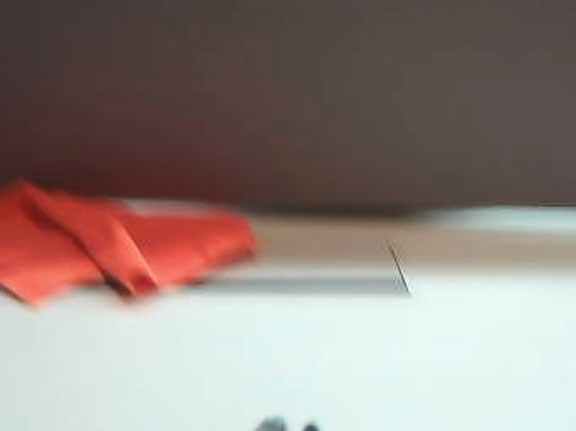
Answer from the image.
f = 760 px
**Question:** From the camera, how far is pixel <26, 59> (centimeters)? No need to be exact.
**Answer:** ~73 centimeters

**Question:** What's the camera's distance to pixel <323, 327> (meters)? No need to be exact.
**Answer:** ~0.67 meters

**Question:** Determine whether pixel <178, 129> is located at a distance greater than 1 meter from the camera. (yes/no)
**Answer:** No

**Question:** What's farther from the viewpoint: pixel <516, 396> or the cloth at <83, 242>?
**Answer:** The cloth at <83, 242>

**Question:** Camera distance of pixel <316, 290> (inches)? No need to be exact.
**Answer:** ~28 inches

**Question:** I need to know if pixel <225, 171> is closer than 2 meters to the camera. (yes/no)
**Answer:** Yes

